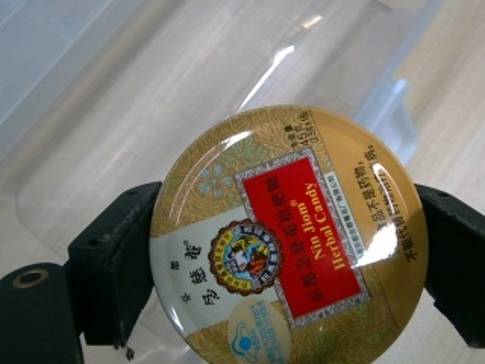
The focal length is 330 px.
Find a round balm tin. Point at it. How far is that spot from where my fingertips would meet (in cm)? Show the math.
Where the fingertips would meet: pixel (281, 204), depth ≈ 11.4 cm
Round balm tin: pixel (290, 232), depth ≈ 7.8 cm
Forward = object depth − fingertip depth = 7.8 − 11.4 = -3.6 cm
Right of the fingertips ≈ -0.1 cm
Down from the fingertips ≈ 0.4 cm
Straight-line distance = √(forward² + right² + down²) = √((-3.6)² + (-0.1)² + 0.4²) = 3.6 cm
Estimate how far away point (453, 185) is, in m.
0.235
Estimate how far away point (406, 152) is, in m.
0.186
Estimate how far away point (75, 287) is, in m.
0.067
